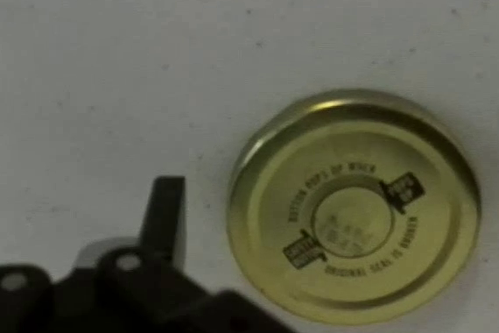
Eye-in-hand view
The breadth of the gold lid is about 2.4 inches.
From where the picture was taken, the gold lid is about 6.2 inches away.
